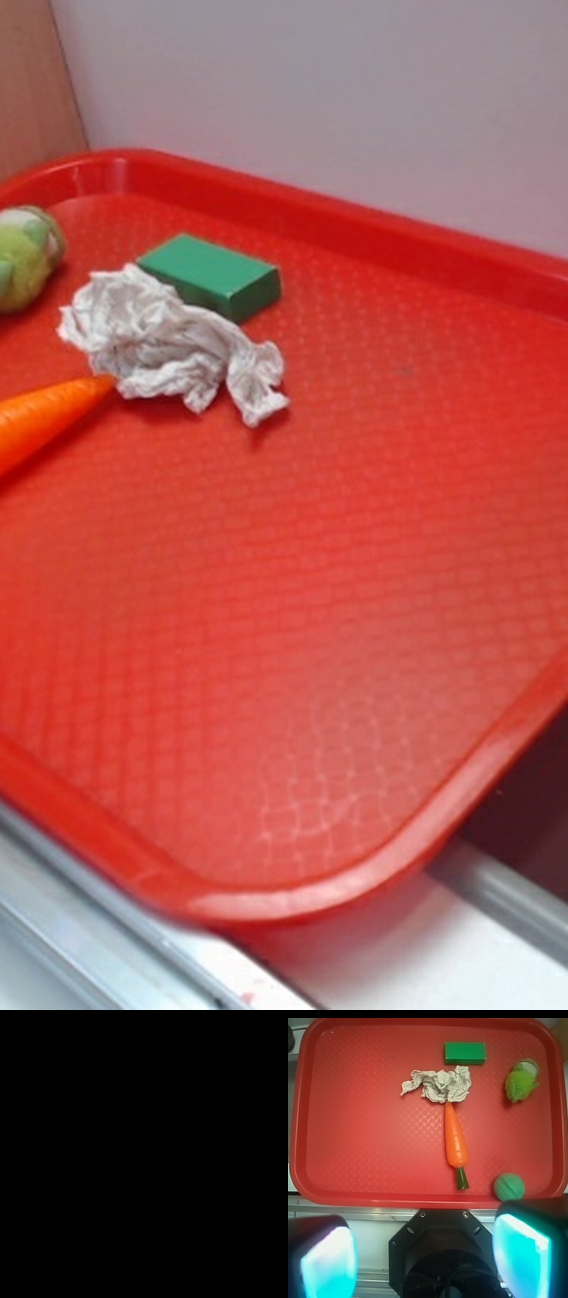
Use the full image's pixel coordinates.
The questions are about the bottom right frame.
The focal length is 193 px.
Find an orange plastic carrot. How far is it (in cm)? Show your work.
Position in the image: (455, 1141)
Opposite edges: (450, 1103), (461, 1189)
Apparent span = sqrt((461 - 450)^2 + (1189 - 1103)^2) = 87 px
Actual span: about 12.5 cm
Distance from the camera = focal length * actual span / apparent span = 193 * 12.5 / 87 = 27.7 cm
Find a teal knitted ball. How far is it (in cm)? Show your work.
Position in the image: (509, 1186)
Opposite edges: (493, 1189), (524, 1184)
Apparent span = sqrt((524 - 493)^2 + (1189 - 1184)^2) = 31 px
Actual span: about 4.1 cm
Distance from the camera = focal length * actual span / apparent span = 193 * 4.1 / 31 = 25.5 cm
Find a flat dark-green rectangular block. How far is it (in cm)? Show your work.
Position in the image: (464, 1052)
Opposite edges: (445, 1053), (485, 1053)
Apparent span = 485 - 445 = 40 px
Actual span: about 6.2 cm
Distance from the camera = focal length * actual span / apparent span = 193 * 6.2 / 40 = 29.9 cm
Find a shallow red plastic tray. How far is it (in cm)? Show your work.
Position in the image: (365, 1164)
Opposite edges: (292, 1113), (566, 1113)
Apparent span = 566 - 292 = 274 px
Actual span: about 41.3 cm
Distance from the camera = focal length * actual span / apparent span = 193 * 41.3 / 274 = 29.1 cm
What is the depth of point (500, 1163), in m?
0.288
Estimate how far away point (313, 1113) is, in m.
0.287
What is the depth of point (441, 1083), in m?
0.260
